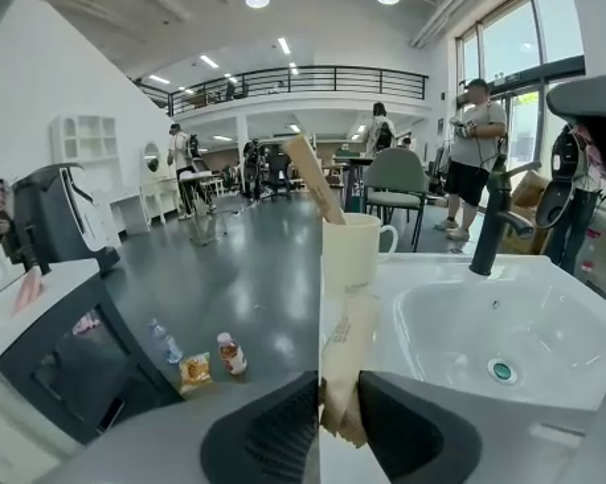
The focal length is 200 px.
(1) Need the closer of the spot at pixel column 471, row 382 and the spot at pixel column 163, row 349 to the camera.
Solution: The spot at pixel column 471, row 382
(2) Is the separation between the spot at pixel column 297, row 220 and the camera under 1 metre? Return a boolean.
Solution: False
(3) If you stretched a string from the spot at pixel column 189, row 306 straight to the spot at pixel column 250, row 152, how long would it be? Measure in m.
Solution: 4.42 metres
